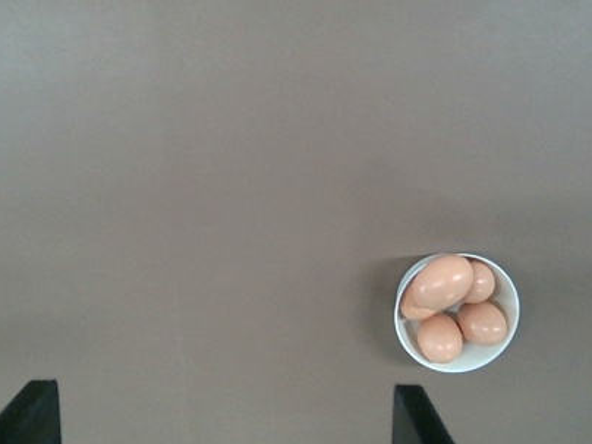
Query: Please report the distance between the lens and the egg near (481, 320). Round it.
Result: 54 centimetres
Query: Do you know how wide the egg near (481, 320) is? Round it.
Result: 4 centimetres
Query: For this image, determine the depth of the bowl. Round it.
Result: 55 centimetres
